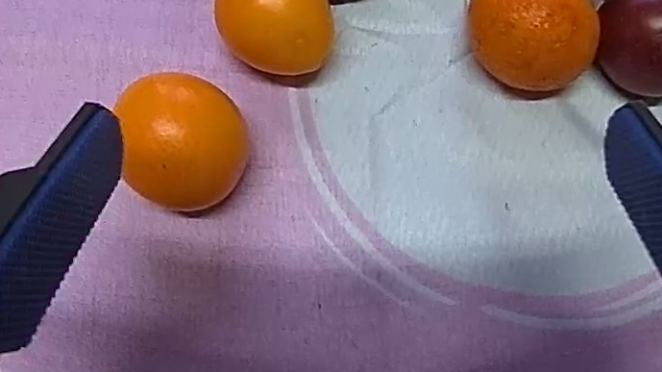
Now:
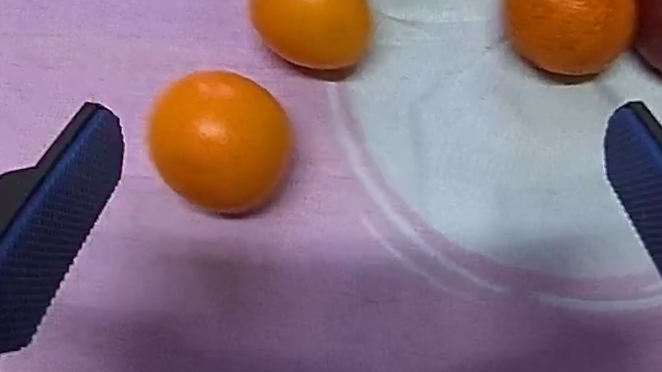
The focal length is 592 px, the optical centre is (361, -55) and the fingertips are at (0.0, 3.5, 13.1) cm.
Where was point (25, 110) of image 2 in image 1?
out of view
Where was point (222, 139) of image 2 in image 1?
[179, 141]
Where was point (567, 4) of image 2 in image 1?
[528, 20]
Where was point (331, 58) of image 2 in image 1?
[293, 64]
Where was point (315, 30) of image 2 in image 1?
[278, 37]
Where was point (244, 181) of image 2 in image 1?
[200, 182]
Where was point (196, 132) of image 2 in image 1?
[154, 133]
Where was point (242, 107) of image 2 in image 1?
[200, 110]
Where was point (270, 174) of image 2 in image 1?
[226, 177]
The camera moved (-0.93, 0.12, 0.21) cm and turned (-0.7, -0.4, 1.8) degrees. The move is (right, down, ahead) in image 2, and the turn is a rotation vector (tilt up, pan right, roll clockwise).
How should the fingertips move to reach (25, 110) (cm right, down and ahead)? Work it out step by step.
Same point in image 1: out of view, so can't triangulate
Depth ≈ 16.6 cm
Right of the camera ≈ -11.0 cm
Down from the camera ≈ 5.4 cm
From the fingertips = (right, down, depth) - fingertips = (-11.0, 5.4, 16.6) - (0.0, 3.5, 13.1) = (-11.0, 1.9, 3.5) cm
Is that point where the fingertips would close? no
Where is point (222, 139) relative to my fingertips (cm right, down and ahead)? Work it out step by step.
Same point in image 1: (179, 141)
Lens distortion: too large to triangulate
Depth ≈ 13.6 cm
Right of the camera ≈ -3.4 cm
Down from the camera ≈ 4.7 cm
From the fingertips = (right, down, depth) - fingertips = (-3.4, 4.7, 13.6) - (0.0, 3.5, 13.1) = (-3.4, 1.2, 0.5) cm
Is that point where the fingertips would close? maybe
